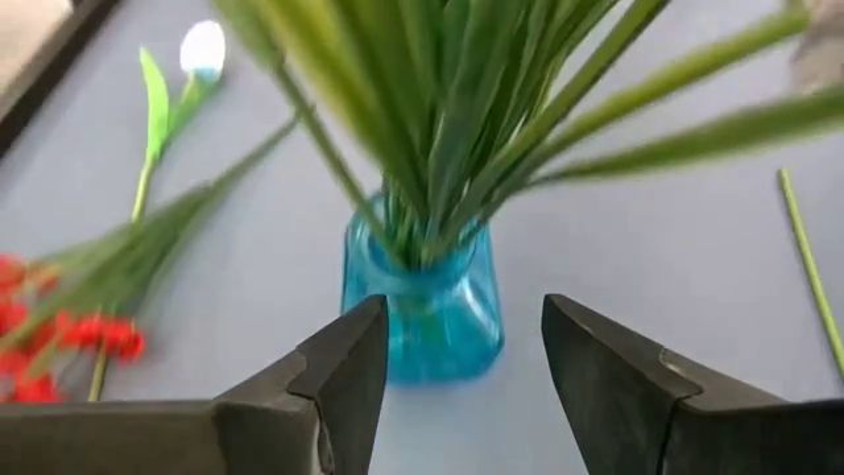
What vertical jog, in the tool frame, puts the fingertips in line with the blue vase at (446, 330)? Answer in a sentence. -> The up/down offset of the blue vase at (446, 330) from the tool axis, in the end effector's frame, is 4 cm down.
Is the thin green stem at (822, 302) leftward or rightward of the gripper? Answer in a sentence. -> Relative to the gripper, the thin green stem at (822, 302) is on the right.
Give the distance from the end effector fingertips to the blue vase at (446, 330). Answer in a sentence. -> The blue vase at (446, 330) sits 6 cm from the gripper's fingertips.
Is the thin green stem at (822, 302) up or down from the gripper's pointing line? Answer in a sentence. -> For pointing at the thin green stem at (822, 302), the required vertical shift in the gripper's frame is down.
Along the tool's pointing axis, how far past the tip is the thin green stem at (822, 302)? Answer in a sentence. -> The remaining forward travel before the fingers are even with the thin green stem at (822, 302) is 14 cm.
